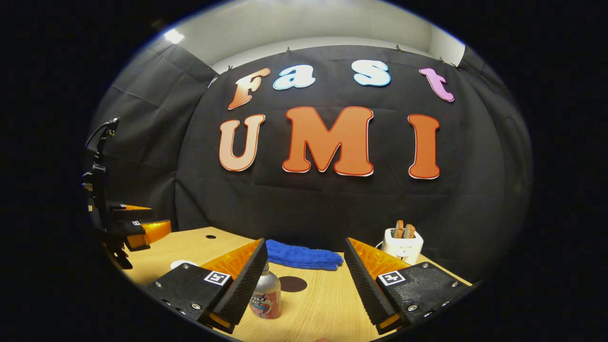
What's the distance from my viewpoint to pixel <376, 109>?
~49.6 cm
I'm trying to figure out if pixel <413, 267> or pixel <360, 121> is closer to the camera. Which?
pixel <413, 267>
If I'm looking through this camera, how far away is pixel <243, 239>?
~60.2 cm
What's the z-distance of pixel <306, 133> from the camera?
~55.6 cm
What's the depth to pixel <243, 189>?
~62.2 cm
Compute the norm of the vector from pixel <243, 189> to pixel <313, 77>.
~70.2 cm
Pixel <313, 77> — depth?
~62.0 cm
